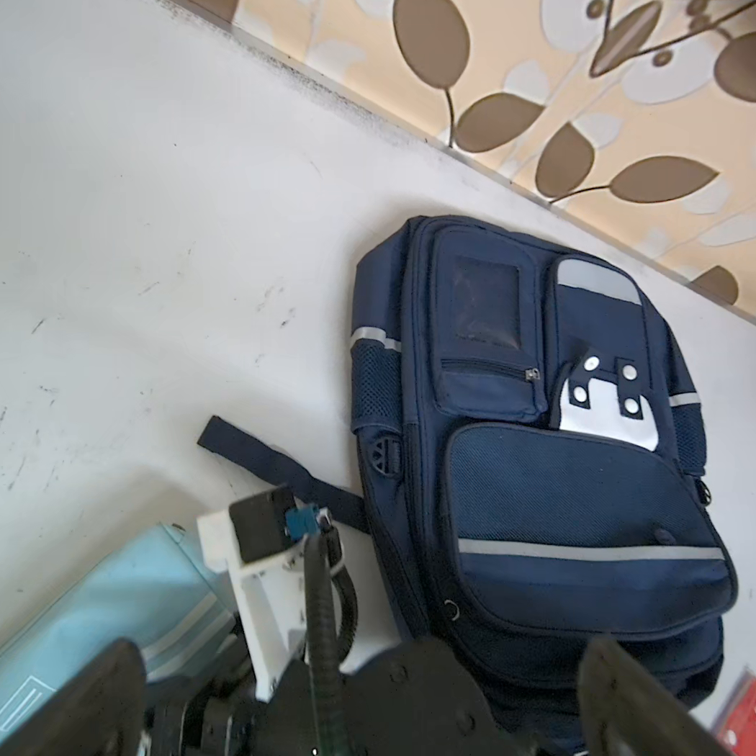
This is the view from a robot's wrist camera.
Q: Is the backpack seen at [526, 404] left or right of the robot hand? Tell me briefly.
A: Right, I think.
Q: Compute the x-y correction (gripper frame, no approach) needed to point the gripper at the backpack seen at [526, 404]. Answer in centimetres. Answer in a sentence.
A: Move the gripper 14.8 centimeters to the right and 12.0 centimeters down.
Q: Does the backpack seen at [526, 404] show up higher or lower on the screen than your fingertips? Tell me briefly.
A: In the picture, the backpack seen at [526, 404] appears higher than the fingertips.
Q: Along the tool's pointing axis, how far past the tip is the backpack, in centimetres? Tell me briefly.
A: It's 32.4 centimeters.
